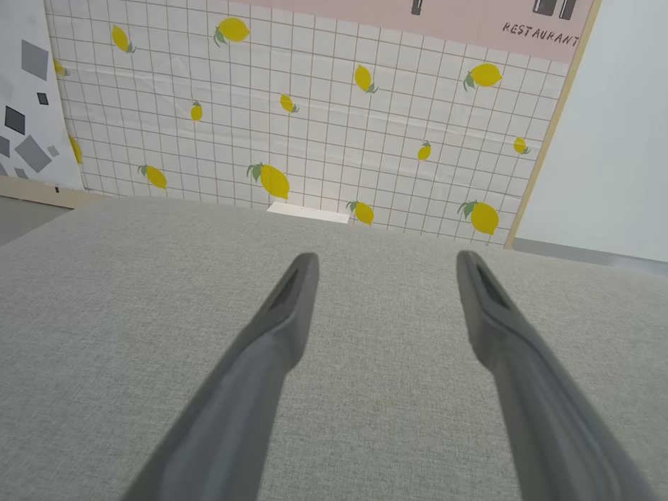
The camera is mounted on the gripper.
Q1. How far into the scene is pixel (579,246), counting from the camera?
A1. Approximately 1070 millimetres.

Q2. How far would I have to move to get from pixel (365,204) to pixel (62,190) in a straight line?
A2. Approximately 933 millimetres.

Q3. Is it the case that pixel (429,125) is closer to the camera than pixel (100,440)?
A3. No.

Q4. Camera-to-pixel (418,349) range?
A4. Approximately 270 millimetres.

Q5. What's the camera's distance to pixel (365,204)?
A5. Approximately 964 millimetres.

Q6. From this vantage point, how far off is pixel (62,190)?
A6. Approximately 1123 millimetres.

